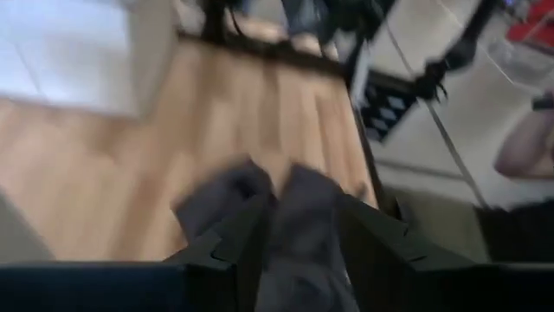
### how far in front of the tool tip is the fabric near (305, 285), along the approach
17.2cm

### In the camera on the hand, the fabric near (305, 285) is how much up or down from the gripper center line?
down: 20.8cm

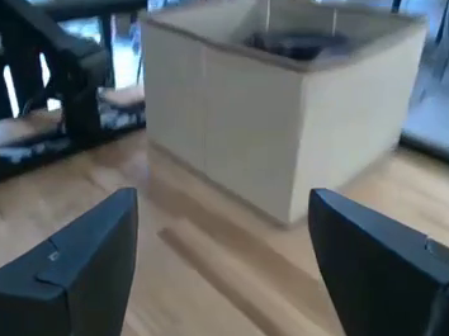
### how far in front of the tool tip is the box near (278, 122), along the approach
33.4cm

